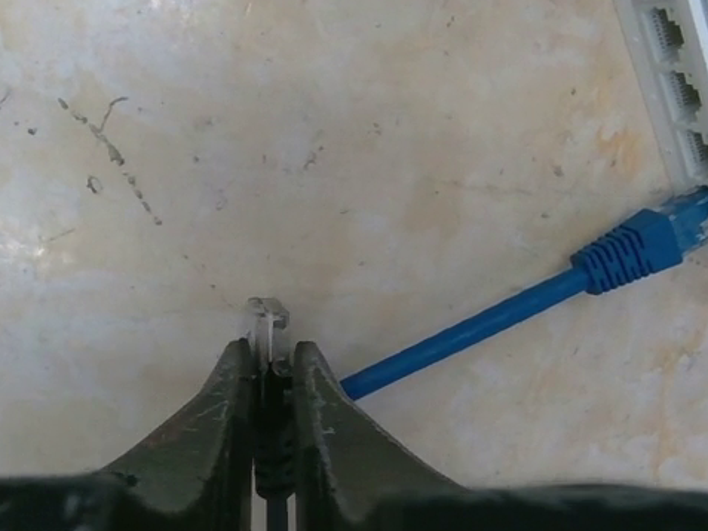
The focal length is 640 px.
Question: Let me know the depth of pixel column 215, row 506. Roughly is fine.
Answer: 7 cm

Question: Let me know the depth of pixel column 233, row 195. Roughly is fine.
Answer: 14 cm

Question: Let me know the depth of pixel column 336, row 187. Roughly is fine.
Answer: 15 cm

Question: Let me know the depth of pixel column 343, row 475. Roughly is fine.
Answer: 8 cm

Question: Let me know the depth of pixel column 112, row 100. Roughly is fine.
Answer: 13 cm

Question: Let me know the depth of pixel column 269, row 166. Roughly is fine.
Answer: 14 cm

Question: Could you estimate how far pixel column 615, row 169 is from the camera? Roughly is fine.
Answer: 16 cm

